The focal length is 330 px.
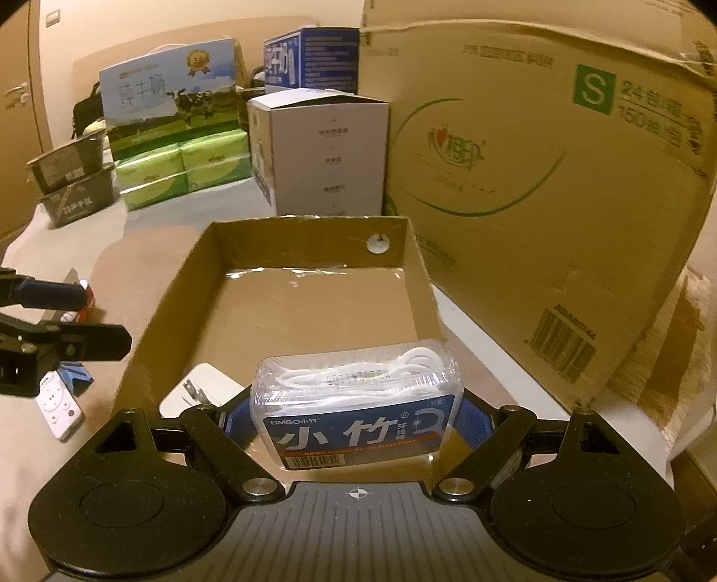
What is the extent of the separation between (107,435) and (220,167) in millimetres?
612

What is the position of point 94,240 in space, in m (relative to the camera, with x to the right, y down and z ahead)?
(-0.458, -0.120, 0.437)

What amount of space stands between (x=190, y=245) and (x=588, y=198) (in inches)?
17.87

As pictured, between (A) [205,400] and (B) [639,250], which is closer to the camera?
(B) [639,250]

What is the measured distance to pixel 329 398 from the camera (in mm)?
108

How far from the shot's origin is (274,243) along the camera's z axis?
13.67 inches

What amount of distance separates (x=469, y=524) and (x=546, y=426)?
0.156 feet

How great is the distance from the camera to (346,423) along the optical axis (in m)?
0.109

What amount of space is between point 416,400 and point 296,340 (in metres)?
0.200

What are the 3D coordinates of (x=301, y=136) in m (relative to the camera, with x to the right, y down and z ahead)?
(-0.057, -0.174, 0.301)

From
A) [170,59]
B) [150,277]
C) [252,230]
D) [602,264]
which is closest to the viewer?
[602,264]

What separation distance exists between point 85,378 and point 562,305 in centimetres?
41.9

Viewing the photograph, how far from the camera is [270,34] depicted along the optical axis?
125.4cm

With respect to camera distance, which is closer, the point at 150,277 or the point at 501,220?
the point at 501,220

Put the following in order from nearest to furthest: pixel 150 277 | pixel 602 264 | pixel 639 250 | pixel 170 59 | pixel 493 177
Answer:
1. pixel 639 250
2. pixel 602 264
3. pixel 493 177
4. pixel 150 277
5. pixel 170 59

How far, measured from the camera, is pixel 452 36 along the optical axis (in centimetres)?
20.3

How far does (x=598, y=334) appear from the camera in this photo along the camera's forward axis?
196 millimetres

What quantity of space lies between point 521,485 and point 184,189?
0.666m

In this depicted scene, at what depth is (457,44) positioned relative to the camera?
204 millimetres

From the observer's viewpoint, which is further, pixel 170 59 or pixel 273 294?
pixel 170 59

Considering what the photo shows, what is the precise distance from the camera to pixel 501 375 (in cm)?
27.2

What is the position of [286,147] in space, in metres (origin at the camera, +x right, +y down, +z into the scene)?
(-0.073, -0.162, 0.302)

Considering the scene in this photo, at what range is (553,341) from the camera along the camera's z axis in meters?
0.236
